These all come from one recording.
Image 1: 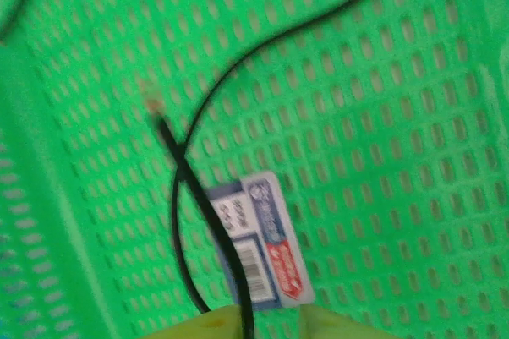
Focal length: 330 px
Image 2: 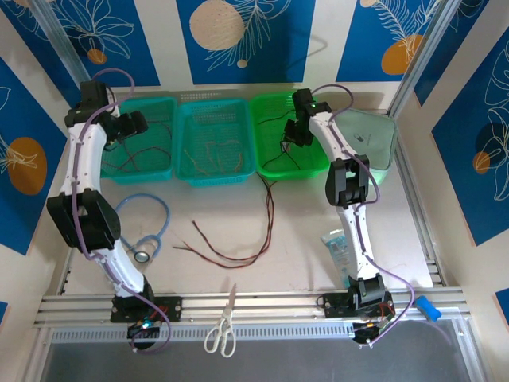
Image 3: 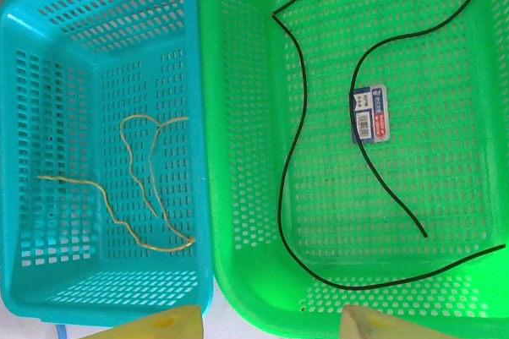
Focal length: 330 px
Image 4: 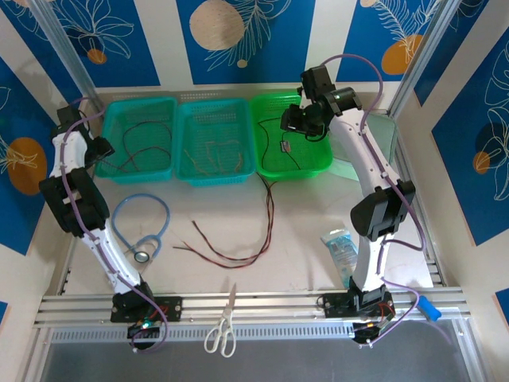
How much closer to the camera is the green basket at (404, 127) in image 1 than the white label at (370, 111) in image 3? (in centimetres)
21.1
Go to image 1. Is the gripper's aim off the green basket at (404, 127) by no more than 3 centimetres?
No
